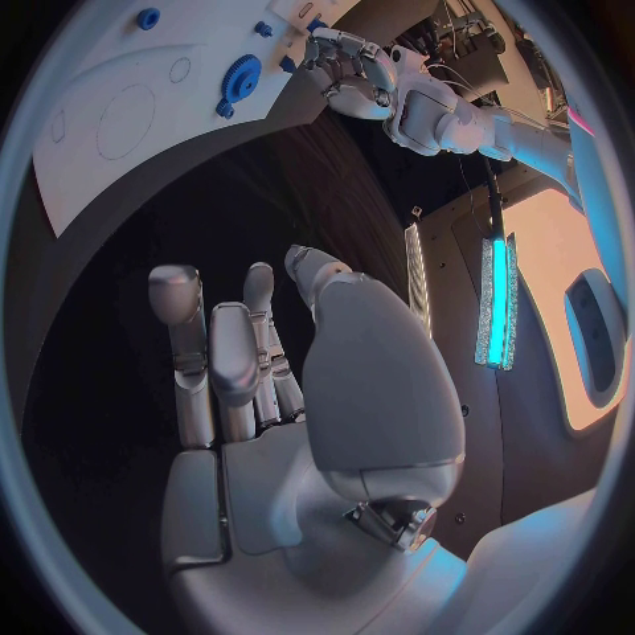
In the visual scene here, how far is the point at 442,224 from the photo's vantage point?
201.6 cm

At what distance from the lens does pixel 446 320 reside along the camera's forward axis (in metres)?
1.48

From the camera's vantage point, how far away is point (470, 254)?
1480mm

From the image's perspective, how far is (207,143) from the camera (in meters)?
0.22

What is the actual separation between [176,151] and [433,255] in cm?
256.6

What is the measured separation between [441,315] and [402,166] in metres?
1.84

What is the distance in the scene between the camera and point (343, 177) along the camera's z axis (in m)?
1.42

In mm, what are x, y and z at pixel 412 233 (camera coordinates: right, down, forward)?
(1613, -1091, 2518)

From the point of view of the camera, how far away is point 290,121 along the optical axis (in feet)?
1.37

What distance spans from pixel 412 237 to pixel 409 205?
17.17 inches

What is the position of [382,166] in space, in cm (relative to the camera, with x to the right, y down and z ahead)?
(105.5, -181.7, 219.4)

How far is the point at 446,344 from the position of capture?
1389mm

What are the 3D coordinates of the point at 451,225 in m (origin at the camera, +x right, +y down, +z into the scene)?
(1.878, -0.994, 1.862)

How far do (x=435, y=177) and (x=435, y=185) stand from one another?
0.333 feet

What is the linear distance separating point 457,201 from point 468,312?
157.7 centimetres

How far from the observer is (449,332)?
141.2cm

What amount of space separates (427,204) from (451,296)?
151.4 centimetres

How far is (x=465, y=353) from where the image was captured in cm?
120.5
